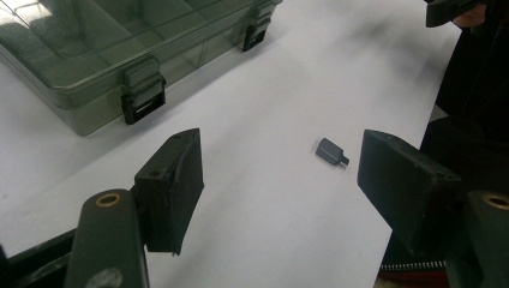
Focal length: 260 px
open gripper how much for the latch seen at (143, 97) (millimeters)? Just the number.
27
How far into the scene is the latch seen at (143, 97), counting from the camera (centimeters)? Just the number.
14.6
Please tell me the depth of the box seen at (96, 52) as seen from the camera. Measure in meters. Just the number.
0.127
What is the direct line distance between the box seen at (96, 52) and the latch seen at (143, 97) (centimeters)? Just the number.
3.1
